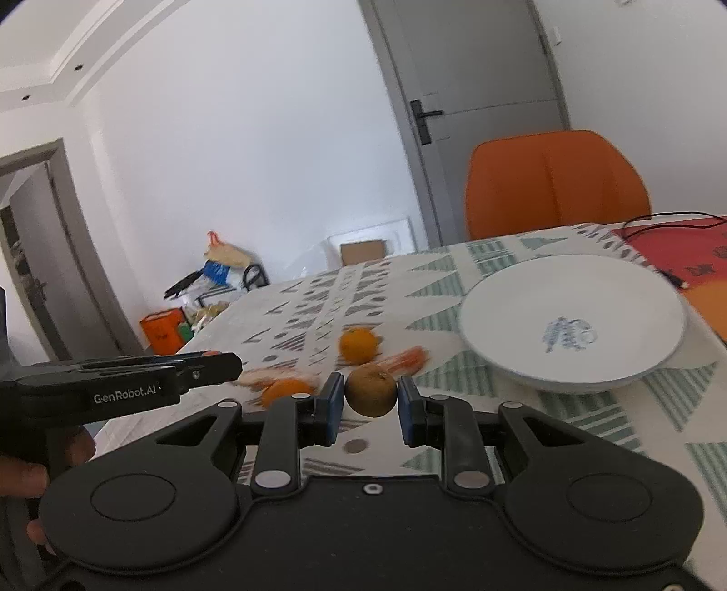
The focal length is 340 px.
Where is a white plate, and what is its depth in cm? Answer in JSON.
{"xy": [566, 323], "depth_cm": 27.9}
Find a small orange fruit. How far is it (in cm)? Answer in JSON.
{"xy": [357, 345], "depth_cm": 32.1}
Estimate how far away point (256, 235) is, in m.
1.915
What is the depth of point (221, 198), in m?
1.837
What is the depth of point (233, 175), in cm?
176.6
